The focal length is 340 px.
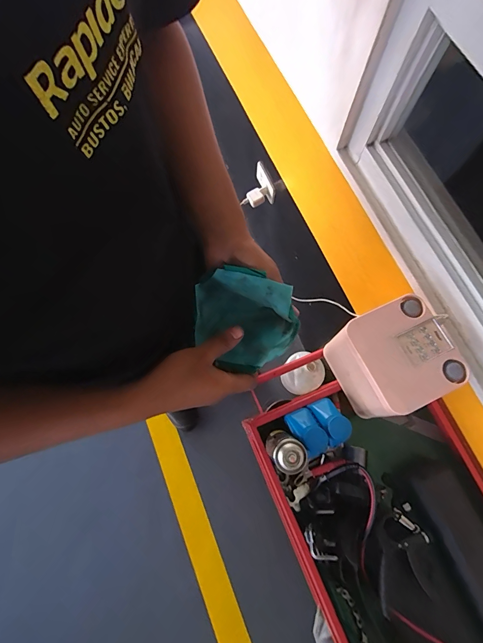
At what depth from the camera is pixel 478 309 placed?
51.2 centimetres

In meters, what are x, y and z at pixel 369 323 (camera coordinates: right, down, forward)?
(0.197, 0.003, 0.521)

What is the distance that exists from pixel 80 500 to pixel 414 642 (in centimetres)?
187.5

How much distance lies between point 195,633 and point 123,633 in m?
0.294

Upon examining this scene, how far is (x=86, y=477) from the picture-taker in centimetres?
203.1

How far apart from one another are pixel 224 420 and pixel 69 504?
116.5 centimetres

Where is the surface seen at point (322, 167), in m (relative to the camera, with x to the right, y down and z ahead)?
(0.175, -0.335, 0.735)

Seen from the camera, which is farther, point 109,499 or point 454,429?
point 109,499

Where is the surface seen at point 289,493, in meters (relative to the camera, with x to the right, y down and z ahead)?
(0.088, 0.313, 0.618)

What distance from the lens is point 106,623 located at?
4.619ft

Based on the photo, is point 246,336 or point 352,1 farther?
point 352,1

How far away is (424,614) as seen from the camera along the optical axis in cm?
57.8

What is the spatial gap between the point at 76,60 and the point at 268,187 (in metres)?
0.950

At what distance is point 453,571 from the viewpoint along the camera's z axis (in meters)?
0.580

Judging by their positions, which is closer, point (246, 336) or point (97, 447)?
point (246, 336)

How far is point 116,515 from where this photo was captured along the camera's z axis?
76.26 inches

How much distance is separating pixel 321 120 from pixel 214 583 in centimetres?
143.1

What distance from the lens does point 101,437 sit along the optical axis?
2.282 meters

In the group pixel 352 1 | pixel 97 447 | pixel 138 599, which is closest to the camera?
pixel 352 1

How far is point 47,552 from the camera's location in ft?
5.378

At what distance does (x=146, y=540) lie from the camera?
182.8 cm

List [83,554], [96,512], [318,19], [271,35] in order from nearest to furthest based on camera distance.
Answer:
[318,19]
[271,35]
[83,554]
[96,512]

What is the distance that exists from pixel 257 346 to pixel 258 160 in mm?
841
